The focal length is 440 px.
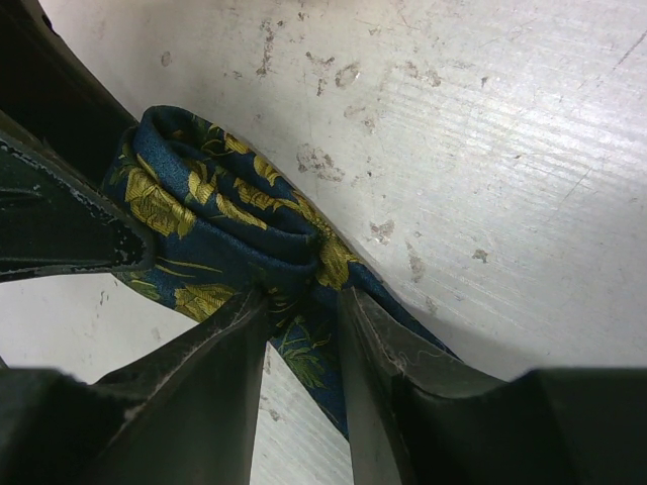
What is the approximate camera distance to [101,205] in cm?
12.5

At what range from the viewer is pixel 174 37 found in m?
0.199

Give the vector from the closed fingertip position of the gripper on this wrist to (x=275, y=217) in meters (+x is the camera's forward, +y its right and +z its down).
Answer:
(0.005, -0.010, -0.027)

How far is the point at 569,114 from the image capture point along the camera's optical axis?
119 millimetres

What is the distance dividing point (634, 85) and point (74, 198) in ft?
0.500

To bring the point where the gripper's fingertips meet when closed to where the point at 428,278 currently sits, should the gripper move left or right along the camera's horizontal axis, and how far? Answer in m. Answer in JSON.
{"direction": "right", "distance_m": 0.040}

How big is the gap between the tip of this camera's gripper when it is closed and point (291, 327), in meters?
0.014

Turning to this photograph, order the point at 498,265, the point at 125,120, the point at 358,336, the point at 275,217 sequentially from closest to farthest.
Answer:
the point at 358,336
the point at 498,265
the point at 275,217
the point at 125,120

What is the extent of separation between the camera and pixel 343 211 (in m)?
0.157

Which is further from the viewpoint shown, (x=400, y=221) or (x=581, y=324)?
(x=400, y=221)

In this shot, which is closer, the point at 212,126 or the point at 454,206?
the point at 454,206

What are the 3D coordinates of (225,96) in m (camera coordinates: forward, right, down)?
(0.184, -0.041, -0.062)

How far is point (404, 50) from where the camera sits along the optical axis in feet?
0.467

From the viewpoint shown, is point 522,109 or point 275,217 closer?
point 522,109

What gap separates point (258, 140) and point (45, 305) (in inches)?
7.76

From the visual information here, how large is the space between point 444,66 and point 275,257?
80mm

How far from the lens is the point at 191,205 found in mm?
135

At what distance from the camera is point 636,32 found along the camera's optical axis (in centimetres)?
11.1

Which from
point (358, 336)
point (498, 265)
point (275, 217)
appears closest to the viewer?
point (358, 336)

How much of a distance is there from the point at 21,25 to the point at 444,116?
155 millimetres

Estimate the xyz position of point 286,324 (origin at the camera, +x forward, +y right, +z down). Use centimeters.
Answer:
(15.4, -1.3, 2.9)

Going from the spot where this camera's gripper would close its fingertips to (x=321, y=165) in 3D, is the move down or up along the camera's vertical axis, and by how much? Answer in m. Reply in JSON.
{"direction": "up", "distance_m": 0.046}

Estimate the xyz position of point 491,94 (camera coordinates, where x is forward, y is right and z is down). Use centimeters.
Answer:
(12.9, 4.9, -4.3)

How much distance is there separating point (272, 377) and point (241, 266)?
61 millimetres

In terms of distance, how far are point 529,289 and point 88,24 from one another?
25.6 cm

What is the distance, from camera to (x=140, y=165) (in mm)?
139

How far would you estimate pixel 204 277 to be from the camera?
0.463ft
